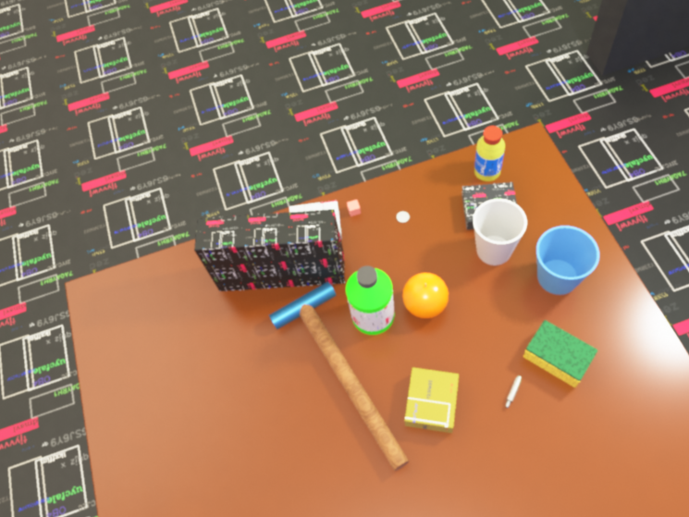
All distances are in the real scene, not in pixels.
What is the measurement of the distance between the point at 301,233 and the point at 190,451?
36.5 centimetres

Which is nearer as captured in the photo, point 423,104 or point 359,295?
point 359,295

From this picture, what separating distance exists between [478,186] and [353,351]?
357mm

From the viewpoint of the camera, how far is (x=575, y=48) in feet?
7.216

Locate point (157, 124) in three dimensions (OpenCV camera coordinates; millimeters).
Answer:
(-621, -446, 2223)

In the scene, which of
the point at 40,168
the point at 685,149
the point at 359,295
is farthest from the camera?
the point at 40,168

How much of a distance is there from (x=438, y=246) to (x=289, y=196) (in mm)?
980

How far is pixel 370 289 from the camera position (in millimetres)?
959

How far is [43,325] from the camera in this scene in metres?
1.908

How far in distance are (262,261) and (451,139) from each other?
3.934 ft

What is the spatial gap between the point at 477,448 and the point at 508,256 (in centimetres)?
30.7

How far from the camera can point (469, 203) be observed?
3.692 feet

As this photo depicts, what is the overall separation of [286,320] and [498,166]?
0.449 meters

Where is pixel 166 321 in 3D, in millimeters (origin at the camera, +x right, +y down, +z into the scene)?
(-295, 104, 1109)

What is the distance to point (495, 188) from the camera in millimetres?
1135

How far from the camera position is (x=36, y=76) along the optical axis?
2.387 m

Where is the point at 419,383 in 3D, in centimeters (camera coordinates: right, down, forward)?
(11.1, 18.4, 98.4)

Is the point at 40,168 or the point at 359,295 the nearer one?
the point at 359,295

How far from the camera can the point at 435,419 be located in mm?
957

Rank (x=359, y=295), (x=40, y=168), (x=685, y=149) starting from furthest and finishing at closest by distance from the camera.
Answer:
(x=40, y=168) > (x=685, y=149) > (x=359, y=295)

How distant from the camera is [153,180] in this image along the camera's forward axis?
2.113 metres

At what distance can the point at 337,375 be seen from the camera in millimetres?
1016
